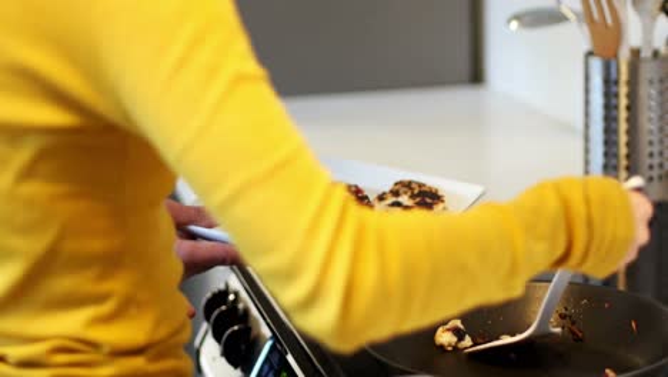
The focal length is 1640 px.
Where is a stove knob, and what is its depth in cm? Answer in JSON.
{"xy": [237, 344], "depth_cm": 180.4}
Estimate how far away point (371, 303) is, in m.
1.242
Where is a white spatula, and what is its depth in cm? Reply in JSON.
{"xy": [547, 300], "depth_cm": 158.2}
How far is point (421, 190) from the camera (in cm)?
196.4
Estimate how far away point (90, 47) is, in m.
1.242
